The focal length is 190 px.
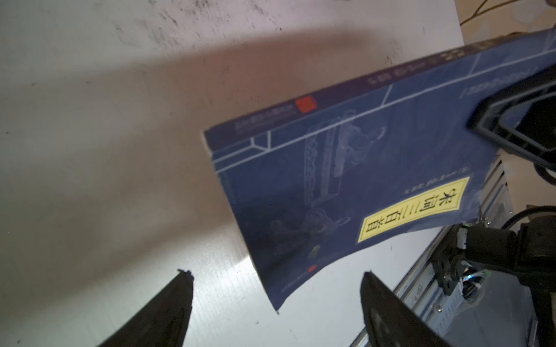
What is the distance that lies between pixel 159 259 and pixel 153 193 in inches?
1.83

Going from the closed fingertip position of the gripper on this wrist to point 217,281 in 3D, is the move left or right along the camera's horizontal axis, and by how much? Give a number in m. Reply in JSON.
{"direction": "left", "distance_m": 0.050}

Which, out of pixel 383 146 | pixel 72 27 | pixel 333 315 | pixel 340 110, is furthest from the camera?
pixel 333 315

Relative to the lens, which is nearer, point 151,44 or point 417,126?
point 417,126

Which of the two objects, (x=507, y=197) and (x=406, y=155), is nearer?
(x=406, y=155)

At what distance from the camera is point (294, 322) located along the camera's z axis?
0.19m

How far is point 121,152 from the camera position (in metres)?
0.14

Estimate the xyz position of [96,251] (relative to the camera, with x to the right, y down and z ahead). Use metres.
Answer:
(-0.121, 0.049, 0.129)

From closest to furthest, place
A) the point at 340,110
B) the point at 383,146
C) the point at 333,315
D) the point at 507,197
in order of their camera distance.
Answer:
the point at 340,110
the point at 383,146
the point at 333,315
the point at 507,197

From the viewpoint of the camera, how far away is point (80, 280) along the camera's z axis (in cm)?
12.4

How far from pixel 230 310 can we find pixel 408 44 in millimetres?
431

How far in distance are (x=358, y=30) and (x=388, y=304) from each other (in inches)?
12.13

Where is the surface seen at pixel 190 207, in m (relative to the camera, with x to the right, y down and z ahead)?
(-0.070, 0.026, 0.156)

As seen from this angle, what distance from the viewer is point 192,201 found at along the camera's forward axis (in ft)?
0.52

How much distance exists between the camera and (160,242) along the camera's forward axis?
0.14 metres

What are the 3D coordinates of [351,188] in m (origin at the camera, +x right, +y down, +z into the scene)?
(0.045, 0.009, 0.118)

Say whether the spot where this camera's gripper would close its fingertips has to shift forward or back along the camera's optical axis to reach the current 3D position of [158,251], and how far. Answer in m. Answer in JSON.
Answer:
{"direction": "forward", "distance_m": 0.049}

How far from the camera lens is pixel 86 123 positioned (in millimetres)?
131

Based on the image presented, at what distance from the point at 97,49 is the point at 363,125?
18.4cm

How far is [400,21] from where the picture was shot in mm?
315

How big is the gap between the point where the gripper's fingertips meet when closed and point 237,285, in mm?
92

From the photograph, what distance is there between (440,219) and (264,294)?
0.560 feet

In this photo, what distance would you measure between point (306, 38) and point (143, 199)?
224mm

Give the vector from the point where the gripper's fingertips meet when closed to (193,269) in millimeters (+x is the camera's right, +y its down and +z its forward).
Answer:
(-67, 22, 59)

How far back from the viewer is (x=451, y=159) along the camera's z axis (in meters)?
0.13

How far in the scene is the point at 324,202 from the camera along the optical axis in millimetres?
117

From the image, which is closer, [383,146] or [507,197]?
[383,146]
